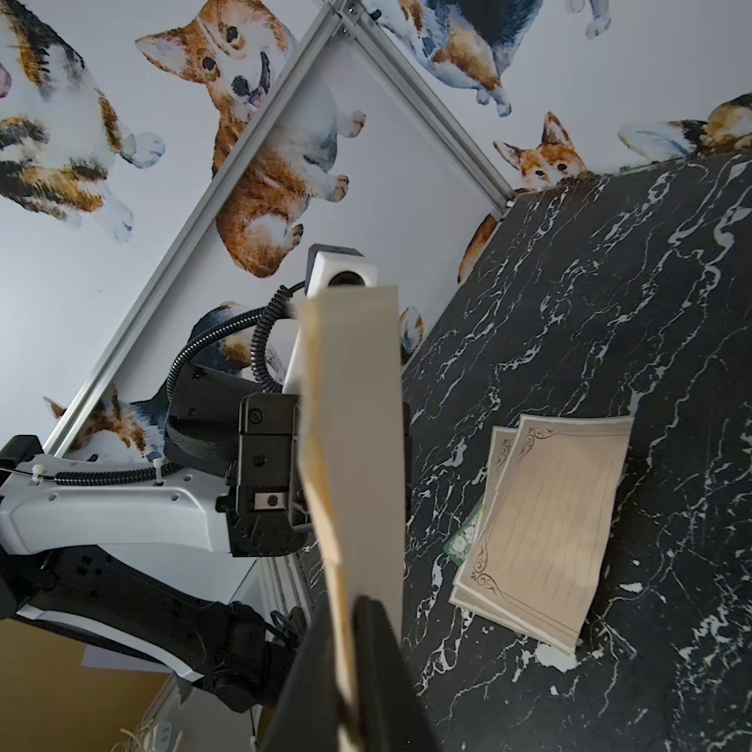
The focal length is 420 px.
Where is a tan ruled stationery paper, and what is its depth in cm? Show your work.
Pixel: (531, 570)
Endpoints: (513, 617), (586, 420)
Apparent size = √((586 − 513)² + (617 − 420)²) = 210 px
True size ≈ 18.3 cm
Depth = focal length × true size / apparent size = 420 × 18.3 / 210 = 36.6 cm
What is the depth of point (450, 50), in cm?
59.6
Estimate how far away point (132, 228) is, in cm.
64.6
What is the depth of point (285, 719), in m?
0.06
